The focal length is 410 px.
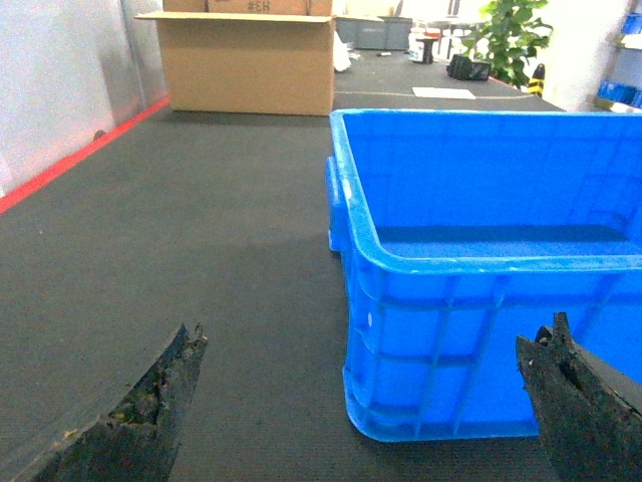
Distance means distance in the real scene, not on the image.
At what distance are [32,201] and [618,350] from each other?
0.790 meters

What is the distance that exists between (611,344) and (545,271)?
88 millimetres

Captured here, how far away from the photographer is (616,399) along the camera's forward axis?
75 mm

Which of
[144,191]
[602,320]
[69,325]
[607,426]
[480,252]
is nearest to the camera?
[607,426]

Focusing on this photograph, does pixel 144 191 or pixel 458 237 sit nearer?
pixel 458 237

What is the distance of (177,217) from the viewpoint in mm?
615

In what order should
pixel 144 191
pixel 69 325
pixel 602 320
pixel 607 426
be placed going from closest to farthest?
pixel 607 426 < pixel 602 320 < pixel 69 325 < pixel 144 191

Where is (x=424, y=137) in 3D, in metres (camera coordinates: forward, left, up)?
(0.504, -0.117, 0.141)

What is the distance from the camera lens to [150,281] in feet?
1.551

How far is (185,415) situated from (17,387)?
357mm

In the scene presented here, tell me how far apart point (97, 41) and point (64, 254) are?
0.685 meters

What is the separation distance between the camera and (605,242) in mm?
543

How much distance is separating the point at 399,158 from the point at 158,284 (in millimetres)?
330

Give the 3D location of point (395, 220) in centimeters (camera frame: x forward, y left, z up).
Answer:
(56.6, -9.0, 4.2)

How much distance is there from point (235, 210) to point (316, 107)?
0.610m

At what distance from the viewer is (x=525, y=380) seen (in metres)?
0.101

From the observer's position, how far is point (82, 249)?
533mm

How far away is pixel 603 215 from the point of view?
1.882 feet

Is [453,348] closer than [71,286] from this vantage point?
Yes

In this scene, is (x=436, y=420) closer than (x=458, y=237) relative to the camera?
Yes

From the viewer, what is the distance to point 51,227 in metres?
0.583

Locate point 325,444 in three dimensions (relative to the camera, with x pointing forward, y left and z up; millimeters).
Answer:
(306, 4, -146)

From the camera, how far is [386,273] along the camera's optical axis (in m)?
0.225
